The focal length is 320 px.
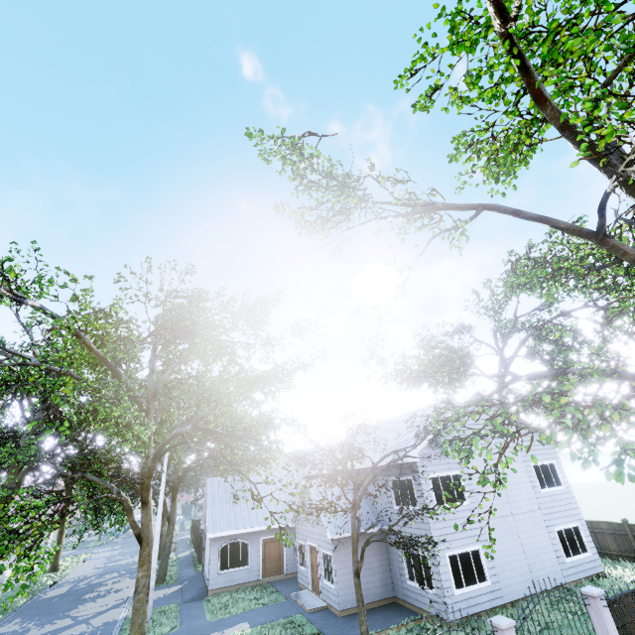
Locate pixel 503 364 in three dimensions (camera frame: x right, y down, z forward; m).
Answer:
(20.42, 5.17, 34.84)

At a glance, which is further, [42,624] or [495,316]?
[495,316]

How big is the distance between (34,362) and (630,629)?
2016cm

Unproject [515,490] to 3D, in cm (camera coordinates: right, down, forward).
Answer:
(1011, 884, 1622)

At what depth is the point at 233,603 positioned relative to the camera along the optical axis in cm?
1727

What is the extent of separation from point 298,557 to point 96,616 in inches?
468

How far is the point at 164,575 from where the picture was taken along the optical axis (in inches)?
930

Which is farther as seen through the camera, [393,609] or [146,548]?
[393,609]

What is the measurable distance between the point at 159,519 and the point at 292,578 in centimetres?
953

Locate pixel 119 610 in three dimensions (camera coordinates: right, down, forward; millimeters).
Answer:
(-11845, 17545, 19000)

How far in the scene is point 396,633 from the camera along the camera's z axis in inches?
485

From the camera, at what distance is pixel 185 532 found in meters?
52.7

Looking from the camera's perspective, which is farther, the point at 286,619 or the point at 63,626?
the point at 63,626

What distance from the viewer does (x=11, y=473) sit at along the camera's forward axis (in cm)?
2208

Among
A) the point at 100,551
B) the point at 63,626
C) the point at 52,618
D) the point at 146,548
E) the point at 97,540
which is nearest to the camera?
the point at 146,548

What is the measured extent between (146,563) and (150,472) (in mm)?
3201

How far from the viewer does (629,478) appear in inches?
168

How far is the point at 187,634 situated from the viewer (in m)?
14.5

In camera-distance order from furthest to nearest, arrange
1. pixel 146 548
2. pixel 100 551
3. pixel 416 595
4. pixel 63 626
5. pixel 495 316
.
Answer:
pixel 100 551
pixel 495 316
pixel 63 626
pixel 416 595
pixel 146 548

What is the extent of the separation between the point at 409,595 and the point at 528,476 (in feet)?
28.1

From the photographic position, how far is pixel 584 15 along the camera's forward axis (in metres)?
5.77

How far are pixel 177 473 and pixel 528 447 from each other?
28803 millimetres

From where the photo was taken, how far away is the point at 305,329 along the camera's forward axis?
7559 mm
